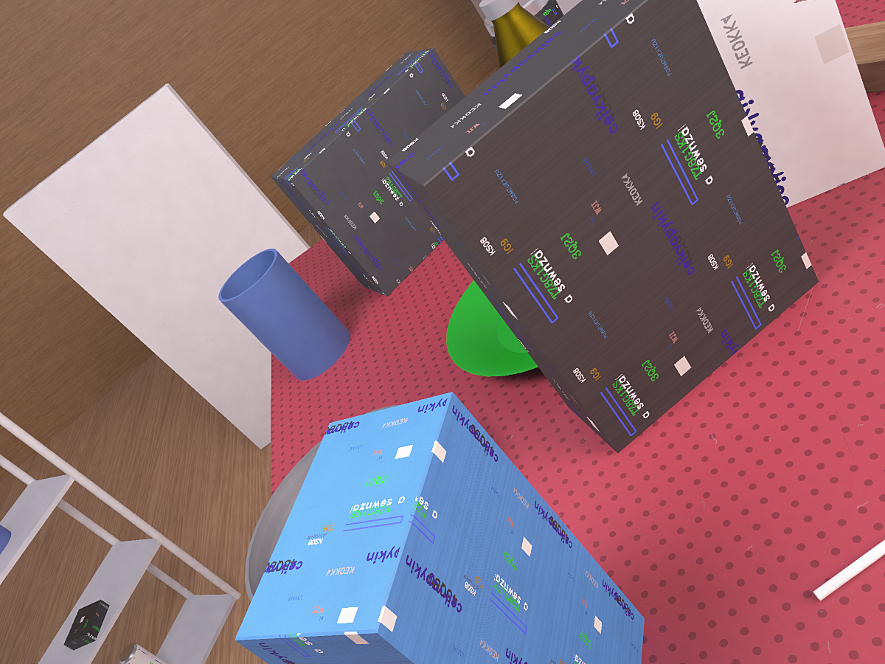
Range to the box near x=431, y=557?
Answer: 10.1 inches
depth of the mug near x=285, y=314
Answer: 27.9 inches
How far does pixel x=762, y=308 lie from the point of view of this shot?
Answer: 18.0 inches
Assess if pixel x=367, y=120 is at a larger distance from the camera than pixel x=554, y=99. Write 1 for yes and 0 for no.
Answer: 1
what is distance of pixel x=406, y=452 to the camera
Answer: 11.0 inches
